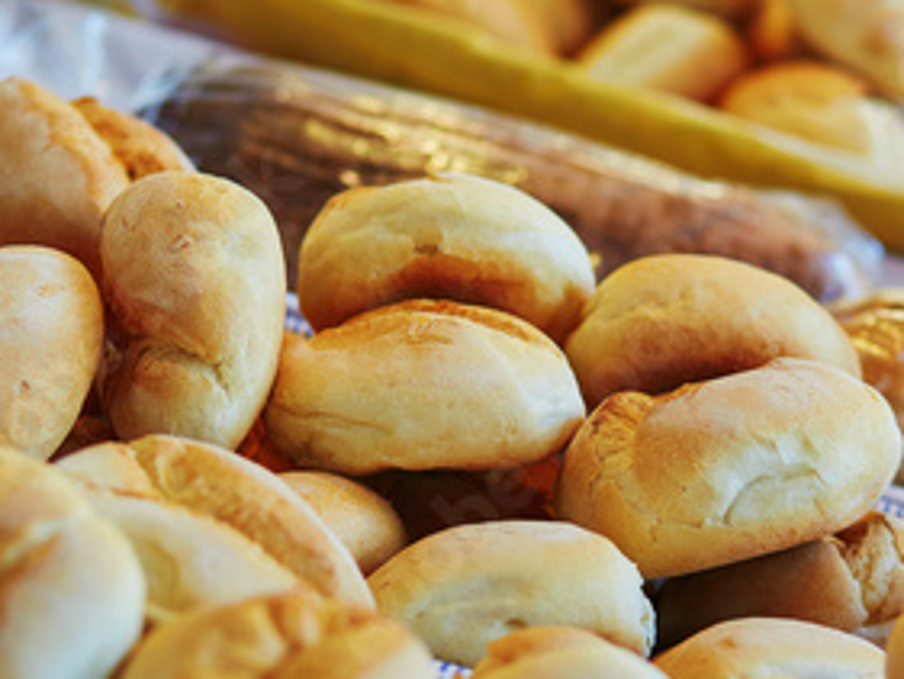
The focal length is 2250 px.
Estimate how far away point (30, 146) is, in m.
0.70
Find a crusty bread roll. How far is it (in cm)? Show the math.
Position in the image: (731, 465)
Opposite edges: (554, 500), (899, 432)
Apparent size = √((899 − 554)² + (500 − 432)²) = 352 px
Actual size ≈ 10.0 cm
Distance from the camera = focal length × actual size / apparent size = 2250 × 10.0 / 352 = 63.9 cm
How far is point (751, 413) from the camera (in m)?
0.64
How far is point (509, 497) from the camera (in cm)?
70.2
